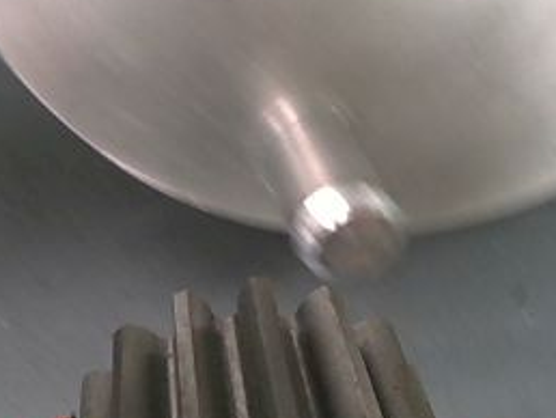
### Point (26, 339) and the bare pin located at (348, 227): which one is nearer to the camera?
It's the bare pin located at (348, 227).

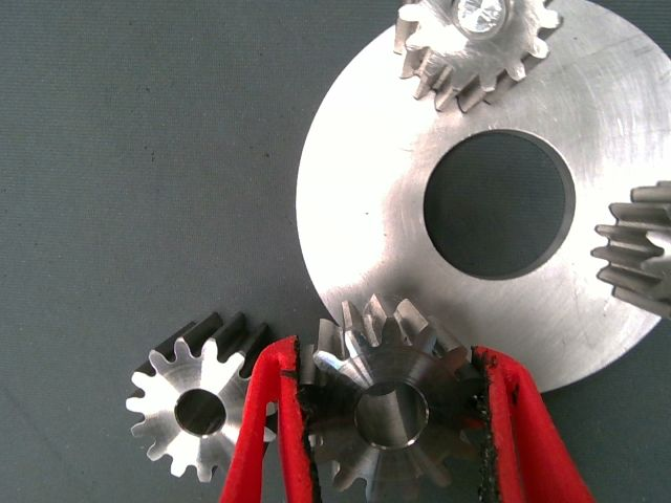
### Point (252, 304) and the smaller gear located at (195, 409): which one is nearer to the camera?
It's the smaller gear located at (195, 409).

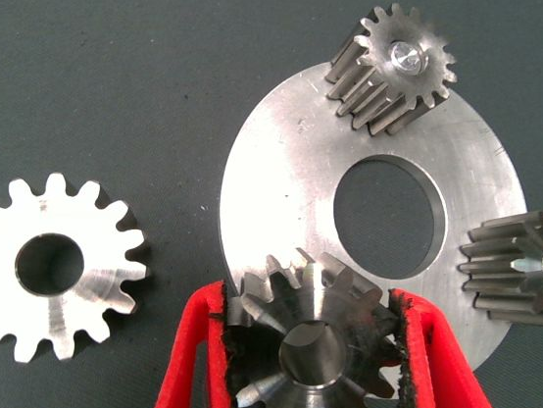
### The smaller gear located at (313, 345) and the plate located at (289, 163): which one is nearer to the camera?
It's the smaller gear.

